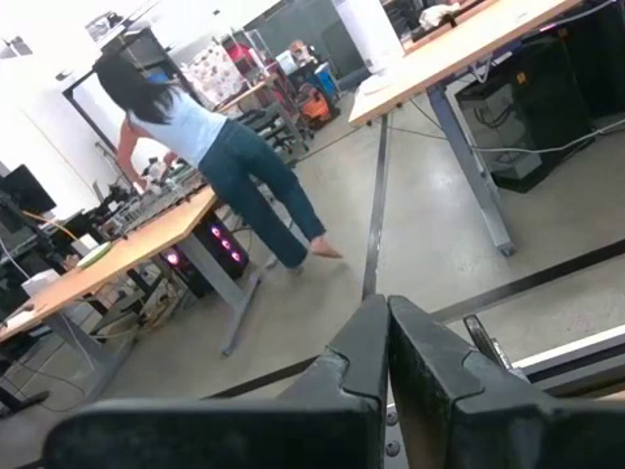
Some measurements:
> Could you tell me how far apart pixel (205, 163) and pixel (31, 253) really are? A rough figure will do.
1.8 m
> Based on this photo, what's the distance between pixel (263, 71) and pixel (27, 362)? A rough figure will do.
3.5 m
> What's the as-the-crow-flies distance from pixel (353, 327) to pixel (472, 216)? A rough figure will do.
2.0 m
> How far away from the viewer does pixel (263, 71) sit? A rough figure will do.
4.6 m
